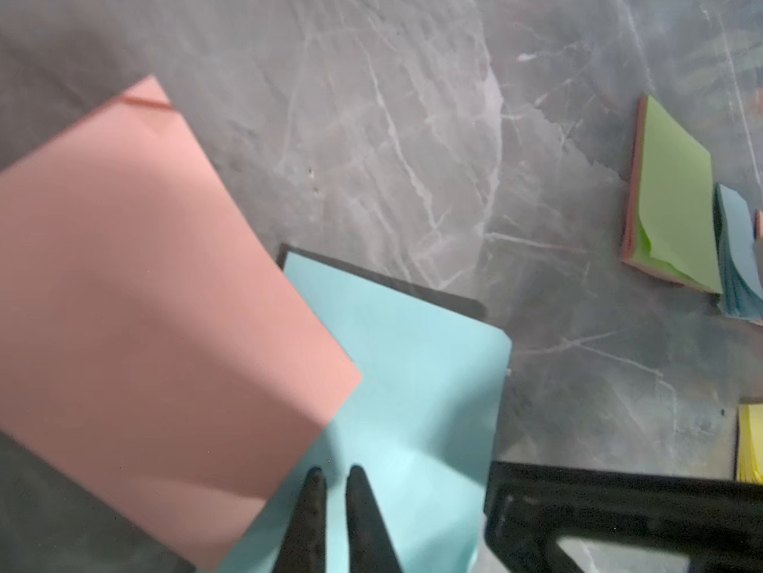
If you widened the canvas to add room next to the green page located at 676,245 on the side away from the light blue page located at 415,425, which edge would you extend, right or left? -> Right.
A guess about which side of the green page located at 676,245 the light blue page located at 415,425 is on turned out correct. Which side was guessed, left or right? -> Left.
